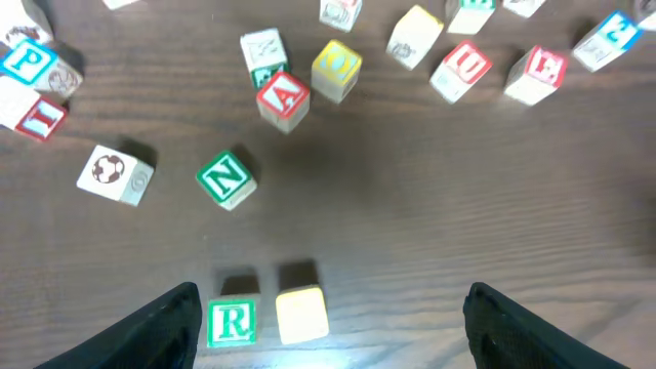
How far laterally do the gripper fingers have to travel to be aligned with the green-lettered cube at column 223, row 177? Left: 7.3 centimetres.
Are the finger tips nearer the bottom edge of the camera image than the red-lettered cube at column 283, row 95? Yes.
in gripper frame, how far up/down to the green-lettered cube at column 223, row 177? Down: 2.4 centimetres.
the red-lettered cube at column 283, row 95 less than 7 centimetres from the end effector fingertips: No.
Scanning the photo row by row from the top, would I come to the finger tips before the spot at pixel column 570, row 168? No.
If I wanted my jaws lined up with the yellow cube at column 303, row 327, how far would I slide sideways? Left: 1.6 centimetres.
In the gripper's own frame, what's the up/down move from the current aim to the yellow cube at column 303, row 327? Down: 10.3 centimetres.
